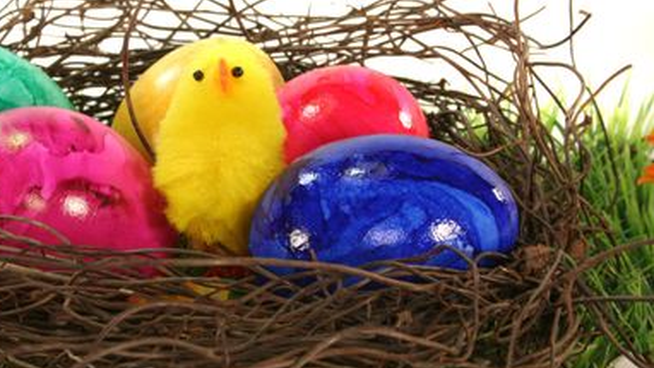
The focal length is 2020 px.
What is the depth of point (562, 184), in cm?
48.1
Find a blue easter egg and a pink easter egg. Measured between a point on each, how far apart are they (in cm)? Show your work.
Blue easter egg: at (384, 204), depth ~ 44.5 cm
Pink easter egg: at (53, 182), depth ~ 46.3 cm
Offset across the image ~ 7.4 cm
Depth offset = 46.3 - 44.5 = 1.8 cm
Total distance = sqrt(offset across the image**2 + depth offset**2) = sqrt(7.4**2 + 1.8**2) = 7.6 cm
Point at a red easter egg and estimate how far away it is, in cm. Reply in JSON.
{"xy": [346, 108], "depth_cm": 49.0}
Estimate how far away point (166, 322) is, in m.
0.43
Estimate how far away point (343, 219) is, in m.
0.45
